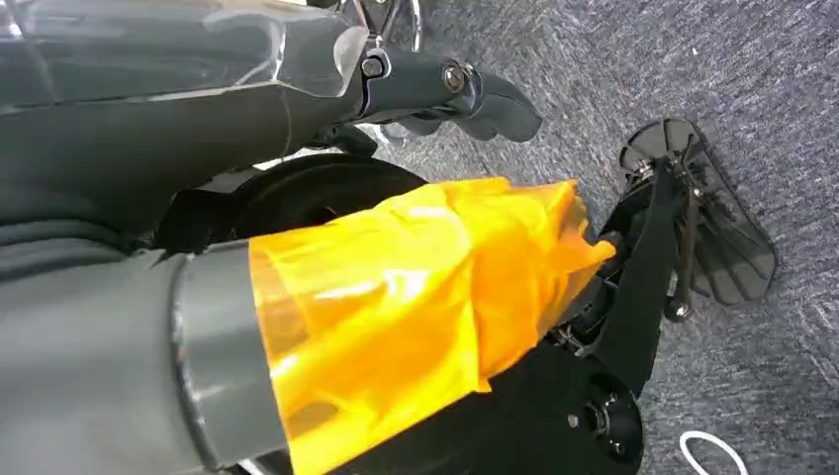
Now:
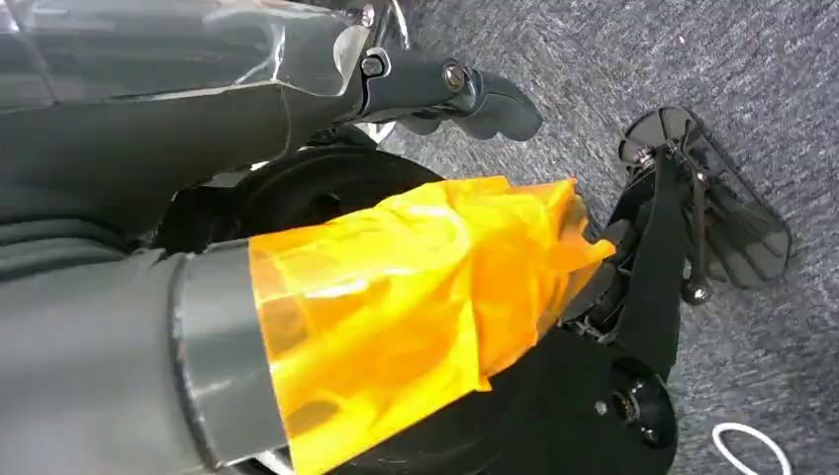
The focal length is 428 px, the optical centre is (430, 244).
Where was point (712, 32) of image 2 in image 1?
[726, 47]
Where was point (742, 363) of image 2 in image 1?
[716, 376]
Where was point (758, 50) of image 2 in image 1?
[768, 71]
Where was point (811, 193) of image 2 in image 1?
[803, 219]
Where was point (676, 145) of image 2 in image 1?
[676, 158]
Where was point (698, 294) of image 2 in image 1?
[679, 312]
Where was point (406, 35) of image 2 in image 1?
[419, 16]
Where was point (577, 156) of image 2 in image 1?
[578, 158]
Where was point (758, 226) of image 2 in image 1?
[747, 245]
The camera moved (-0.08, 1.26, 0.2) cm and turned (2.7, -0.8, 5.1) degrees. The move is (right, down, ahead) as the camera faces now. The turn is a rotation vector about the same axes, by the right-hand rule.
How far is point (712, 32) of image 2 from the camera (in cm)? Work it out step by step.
Same point in image 1: (726, 47)
Lens distortion: small
Without the rotation = (726, 47) rotated by (-2.7, 0.8, -5.1) degrees = (711, 44)
Disparity in y = 44 − 32 = 12 px
Pixels from centre = 44 − 244 = -200 px
Depth = (focal length × move down − pixels from centre × move ahead) / disparity = (428 × 1.26 − (-200) × 0.2) / 12 = (539.28 − (-40)) / 12 = 579.28 / 12 = 48.3 cm
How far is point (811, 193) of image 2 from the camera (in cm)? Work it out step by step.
Same point in image 1: (803, 219)
Lens distortion: small
Without the rotation = (803, 219) rotated by (-2.7, 0.8, -5.1) degrees = (809, 205)
Disparity in y = 205 − 193 = 12 px
Pixels from centre = 205 − 244 = -39 px
Depth = (focal length × move down − pixels from centre × move ahead) / disparity = (428 × 1.26 − (-39) × 0.2) / 12 = (539.28 − (-7.8)) / 12 = 547.08 / 12 = 45.6 cm
